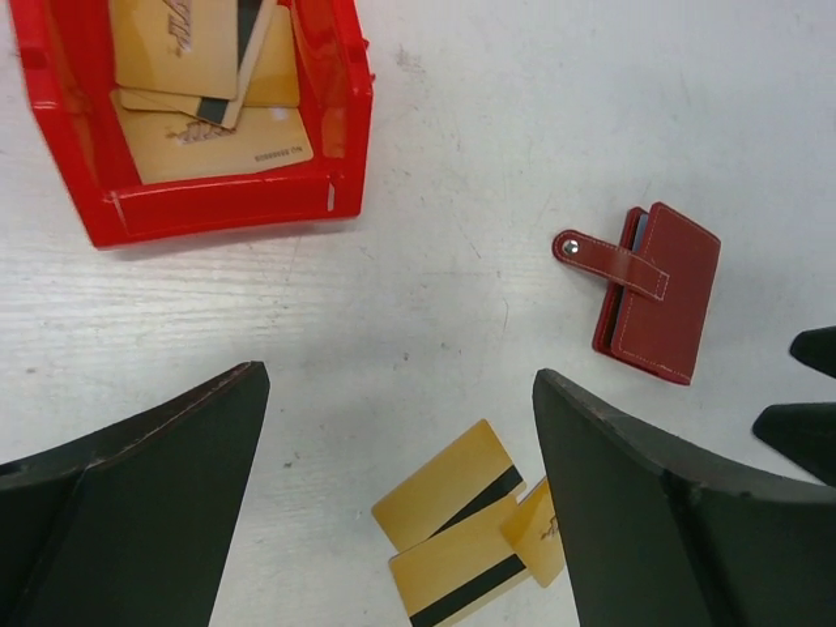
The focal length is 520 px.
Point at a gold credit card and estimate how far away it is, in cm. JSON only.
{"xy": [175, 146], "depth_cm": 25.1}
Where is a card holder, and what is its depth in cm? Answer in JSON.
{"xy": [660, 271], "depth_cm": 32.8}
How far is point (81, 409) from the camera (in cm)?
23.7
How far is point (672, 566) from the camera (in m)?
0.069
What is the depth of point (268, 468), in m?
0.264
